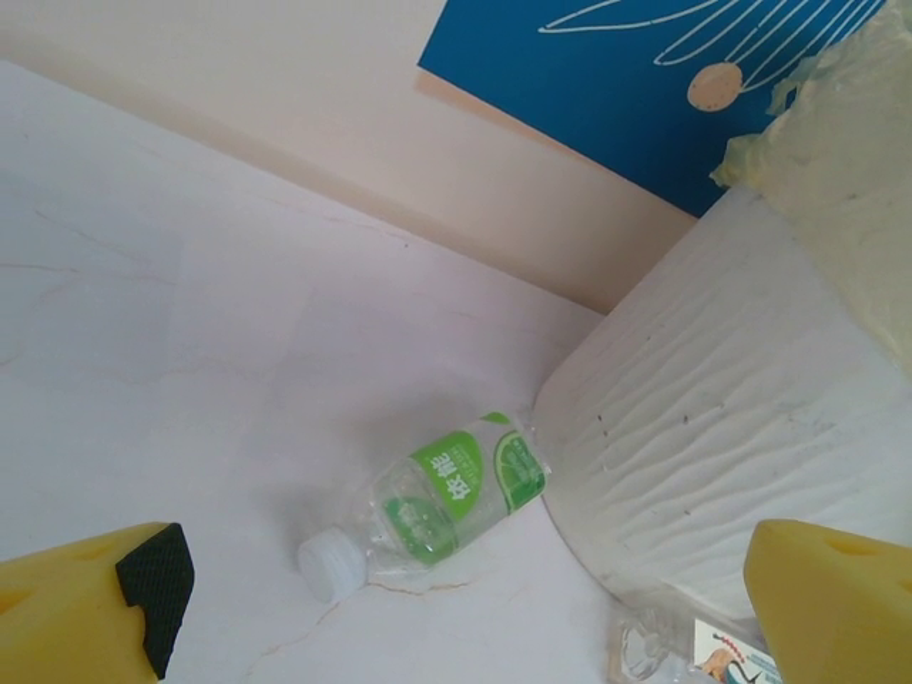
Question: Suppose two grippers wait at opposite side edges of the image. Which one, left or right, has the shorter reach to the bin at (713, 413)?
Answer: right

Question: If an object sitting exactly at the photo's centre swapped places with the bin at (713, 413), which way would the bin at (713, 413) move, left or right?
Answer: left

